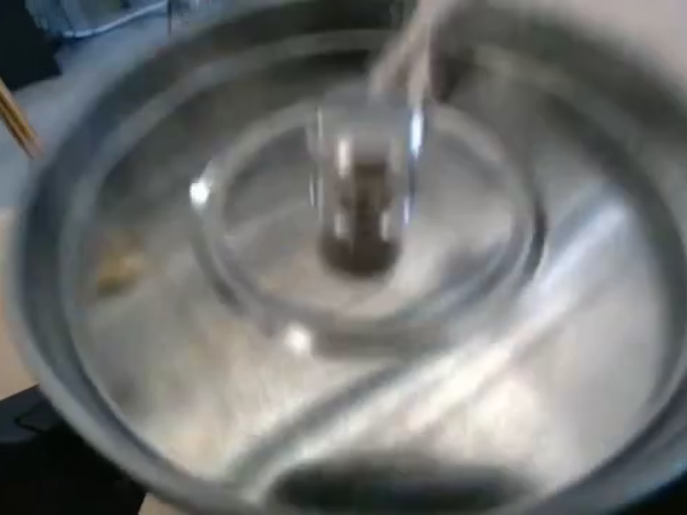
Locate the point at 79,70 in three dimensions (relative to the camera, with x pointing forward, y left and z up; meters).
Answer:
(2.192, 1.310, 0.927)

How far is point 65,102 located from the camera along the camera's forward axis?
6.646ft

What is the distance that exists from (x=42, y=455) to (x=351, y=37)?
0.304 ft

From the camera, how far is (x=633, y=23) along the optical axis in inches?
9.48

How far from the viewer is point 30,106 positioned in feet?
6.635

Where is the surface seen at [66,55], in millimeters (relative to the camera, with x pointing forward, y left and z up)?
(2289, 1438, 1053)

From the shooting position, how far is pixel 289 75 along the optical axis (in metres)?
0.096

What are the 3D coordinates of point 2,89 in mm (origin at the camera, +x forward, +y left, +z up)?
(114, 90, 44)

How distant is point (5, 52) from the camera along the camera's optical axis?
2001 mm

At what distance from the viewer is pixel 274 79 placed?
0.314 ft

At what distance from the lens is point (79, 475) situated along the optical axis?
62mm

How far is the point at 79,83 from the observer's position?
83.42 inches

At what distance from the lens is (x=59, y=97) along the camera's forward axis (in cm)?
205.0

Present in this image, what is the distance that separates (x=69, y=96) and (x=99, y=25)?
691mm

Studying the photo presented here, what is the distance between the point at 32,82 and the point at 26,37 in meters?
0.207
